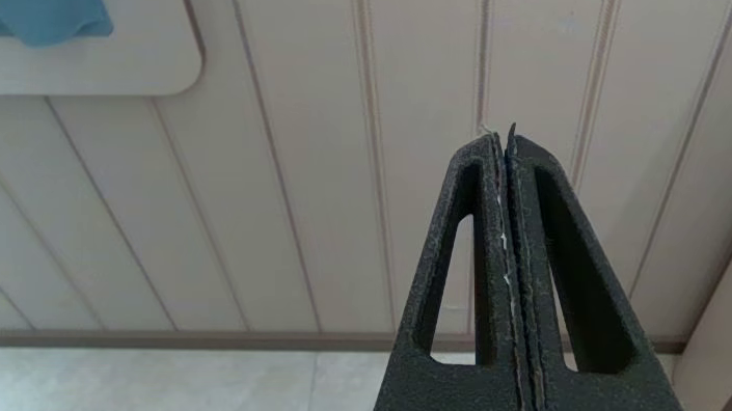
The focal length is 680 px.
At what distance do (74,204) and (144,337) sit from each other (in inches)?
13.07

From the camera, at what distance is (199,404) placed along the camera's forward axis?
113.2cm

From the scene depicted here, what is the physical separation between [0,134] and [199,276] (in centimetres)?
32.9

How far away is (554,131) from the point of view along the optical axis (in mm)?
765

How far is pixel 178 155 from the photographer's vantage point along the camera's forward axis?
857mm

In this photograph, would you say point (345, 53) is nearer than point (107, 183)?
Yes

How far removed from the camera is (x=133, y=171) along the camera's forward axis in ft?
2.914

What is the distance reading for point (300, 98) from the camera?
77.0cm

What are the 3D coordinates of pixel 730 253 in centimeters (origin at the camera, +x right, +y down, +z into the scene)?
(50.6, 6.8, 89.9)

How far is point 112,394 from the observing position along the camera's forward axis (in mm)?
1163

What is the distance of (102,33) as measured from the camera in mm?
711

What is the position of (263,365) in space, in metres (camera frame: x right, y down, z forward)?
(-0.164, 0.264, 1.162)

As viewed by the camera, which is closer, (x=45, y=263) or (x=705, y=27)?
(x=705, y=27)

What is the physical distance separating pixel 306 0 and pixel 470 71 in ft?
0.602

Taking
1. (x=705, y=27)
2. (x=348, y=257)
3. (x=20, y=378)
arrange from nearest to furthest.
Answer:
1. (x=705, y=27)
2. (x=348, y=257)
3. (x=20, y=378)

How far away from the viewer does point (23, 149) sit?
877 mm

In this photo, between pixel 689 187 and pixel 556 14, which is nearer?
pixel 556 14

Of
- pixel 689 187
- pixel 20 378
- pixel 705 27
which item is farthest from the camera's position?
pixel 20 378

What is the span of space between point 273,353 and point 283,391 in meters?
0.073

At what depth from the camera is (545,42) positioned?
67.7 cm

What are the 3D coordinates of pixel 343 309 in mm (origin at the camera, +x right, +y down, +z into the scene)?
(-32, 164, 1097)

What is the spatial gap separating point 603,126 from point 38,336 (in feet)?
3.266

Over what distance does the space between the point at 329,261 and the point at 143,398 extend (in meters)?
0.406
